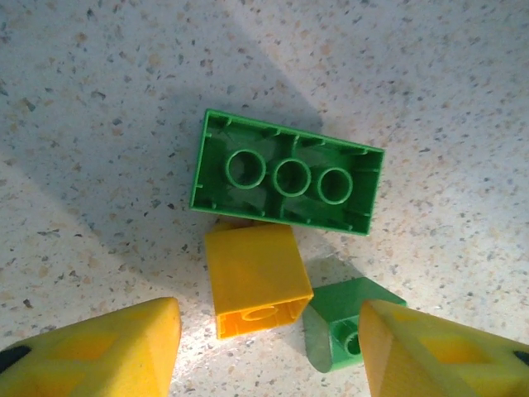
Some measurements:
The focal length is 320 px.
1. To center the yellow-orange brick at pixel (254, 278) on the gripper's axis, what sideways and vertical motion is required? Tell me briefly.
The offset is 0.005 m to the left and 0.001 m up.
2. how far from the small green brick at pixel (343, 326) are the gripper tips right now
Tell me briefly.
0.033 m, roughly.
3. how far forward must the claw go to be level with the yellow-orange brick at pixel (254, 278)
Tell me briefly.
That'd be 0.015 m.
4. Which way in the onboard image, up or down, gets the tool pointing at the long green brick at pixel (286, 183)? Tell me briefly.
Shift up.
